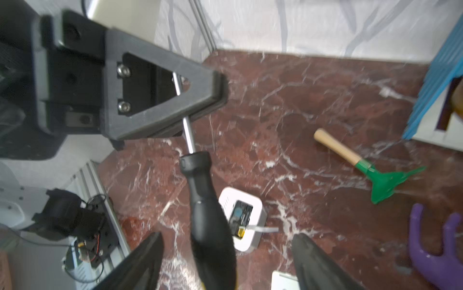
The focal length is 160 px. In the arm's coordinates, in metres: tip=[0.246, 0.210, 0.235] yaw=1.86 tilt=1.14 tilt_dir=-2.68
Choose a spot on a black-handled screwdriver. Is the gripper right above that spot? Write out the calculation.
Black-handled screwdriver: at (200, 191)
Where the gripper would land: (227, 239)
Offset right in the image ≈ -0.009 m
Offset up in the image ≈ 0.020 m
Image right, in the arm's axes = (cos(yaw), sin(yaw)) = (cos(1.86), sin(1.86)) = (-0.285, 0.958)
Image up, in the arm's axes = (-sin(yaw), cos(yaw)) = (-0.958, -0.285)
Move = offset right * image right + offset up * image up = -0.009 * (-0.285, 0.958) + 0.020 * (-0.958, -0.285) = (-0.017, -0.014) m
Target = tip + move = (0.246, 0.210) + (-0.017, -0.014) = (0.229, 0.196) m
Length of the move = sqrt((-0.017)^2 + (-0.014)^2) = 0.022 m
Lined up (within 0.02 m)? 0.022 >= 0.02, so no
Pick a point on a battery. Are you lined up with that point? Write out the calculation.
Battery: at (243, 218)
Where the gripper would land: (227, 239)
Offset right in the image ≈ -0.044 m (measured in the arm's xy plane; from this camera angle, the point appears right of the landing spot)
Offset up in the image ≈ 0.064 m
Image right, in the arm's axes = (cos(yaw), sin(yaw)) = (cos(1.86), sin(1.86)) = (-0.285, 0.958)
Image up, in the arm's axes = (-sin(yaw), cos(yaw)) = (-0.958, -0.285)
Move = offset right * image right + offset up * image up = -0.044 * (-0.285, 0.958) + 0.064 * (-0.958, -0.285) = (-0.049, -0.060) m
Target = tip + move = (0.246, 0.210) + (-0.049, -0.060) = (0.197, 0.150) m
Length of the move = sqrt((-0.049)^2 + (-0.060)^2) = 0.077 m
Lined up (within 0.02 m)? 0.077 >= 0.02, so no
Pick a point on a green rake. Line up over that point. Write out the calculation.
Green rake: at (376, 181)
Where the gripper would land: (227, 239)
Offset right in the image ≈ 0.183 m
Offset up in the image ≈ 0.106 m
Image right, in the arm's axes = (cos(yaw), sin(yaw)) = (cos(1.86), sin(1.86)) = (-0.285, 0.958)
Image up, in the arm's axes = (-sin(yaw), cos(yaw)) = (-0.958, -0.285)
Move = offset right * image right + offset up * image up = 0.183 * (-0.285, 0.958) + 0.106 * (-0.958, -0.285) = (-0.154, 0.145) m
Target = tip + move = (0.246, 0.210) + (-0.154, 0.145) = (0.092, 0.355) m
Length of the move = sqrt((-0.154)^2 + 0.145^2) = 0.212 m
Lined up already (within 0.02 m)? 0.212 >= 0.02, so no
